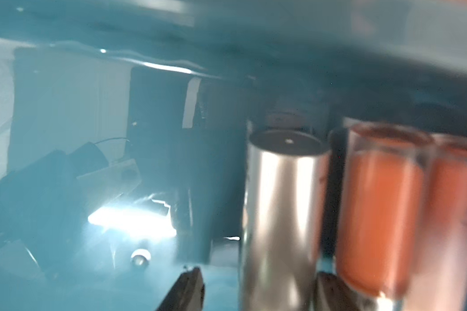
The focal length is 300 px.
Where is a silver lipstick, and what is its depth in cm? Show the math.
Position in the image: (282, 215)
Edge pixels: (240, 252), (318, 257)
Span in pixels = √((318 - 240)² + (257 - 252)²) = 78 px
True span ≈ 2.2 cm
Depth = focal length × true span / span in pixels = 300 × 2.2 / 78 = 8.5 cm
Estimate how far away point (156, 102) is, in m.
0.091
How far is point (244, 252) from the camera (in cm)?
8.6
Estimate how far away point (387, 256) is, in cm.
8.2
